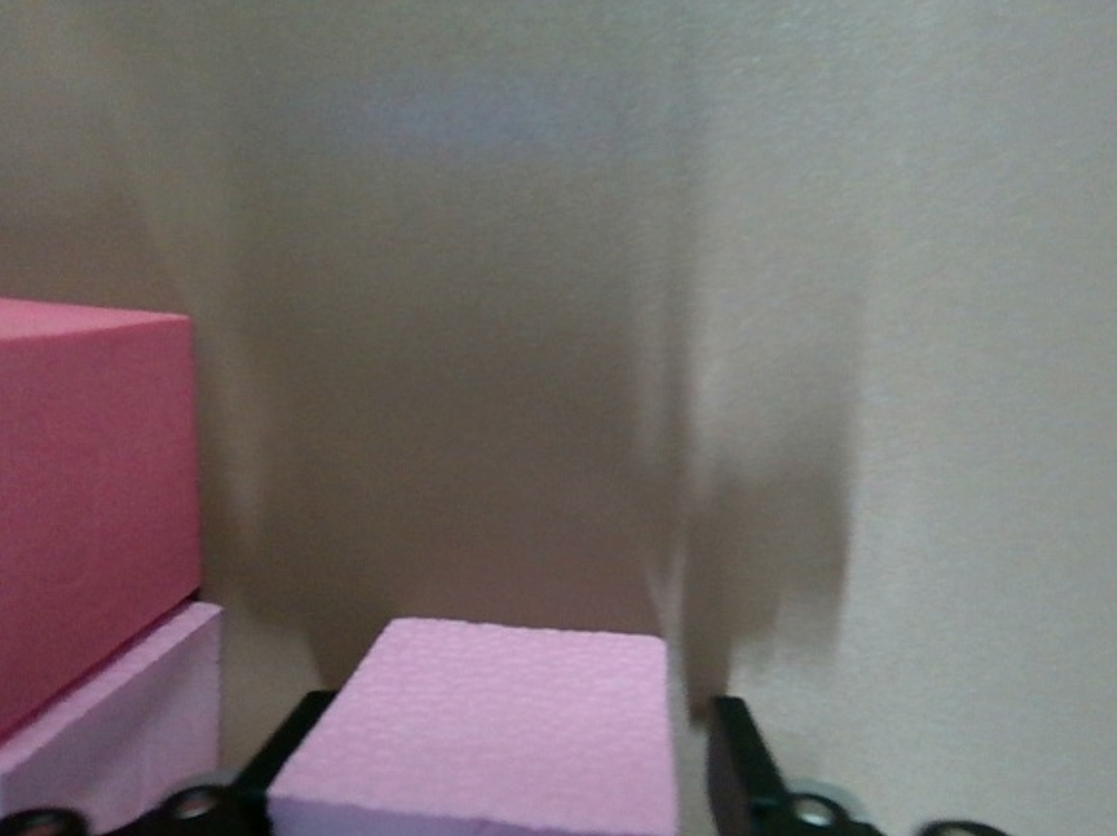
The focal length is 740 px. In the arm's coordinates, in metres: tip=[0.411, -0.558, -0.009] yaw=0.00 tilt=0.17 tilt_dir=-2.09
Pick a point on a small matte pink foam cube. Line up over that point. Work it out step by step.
Small matte pink foam cube: pixel (484, 772)
Spot straight below the gripper: (526, 745)
Gap right in the image: about 0.002 m
Gap up in the image: about 0.028 m (as if seen from straight overhead; perspective puts the point's pixel below the landing spot)
Image right, in the arm's axes = (cos(yaw), sin(yaw)) = (cos(0.00), sin(0.00)) = (1.000, 0.000)
Image up, in the arm's axes = (-sin(yaw), cos(yaw)) = (0.000, 1.000)
Move = gap right * image right + gap up * image up = 0.002 * (1.000, 0.000) + 0.028 * (0.000, 1.000) = (0.002, 0.028) m
Target = tip + move = (0.411, -0.558) + (0.002, 0.028) = (0.413, -0.530) m
Length of the move = sqrt(0.002^2 + 0.028^2) = 0.028 m
Lined up to begin with (within 0.02 m)? 0.028 >= 0.02, so no
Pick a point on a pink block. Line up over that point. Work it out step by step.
Pink block: pixel (77, 457)
Spot straight below the gripper: (526, 745)
Gap right in the image: about -0.064 m
Gap up in the image: about 0.074 m
Image right, in the arm's axes = (cos(yaw), sin(yaw)) = (cos(0.00), sin(0.00)) = (1.000, 0.000)
Image up, in the arm's axes = (-sin(yaw), cos(yaw)) = (0.000, 1.000)
Move = gap right * image right + gap up * image up = -0.064 * (1.000, 0.000) + 0.074 * (0.000, 1.000) = (-0.064, 0.074) m
Target = tip + move = (0.411, -0.558) + (-0.064, 0.074) = (0.347, -0.484) m
Length of the move = sqrt((-0.064)^2 + 0.074^2) = 0.098 m
Lined up to begin with (within 0.02 m)? 0.098 >= 0.02, so no
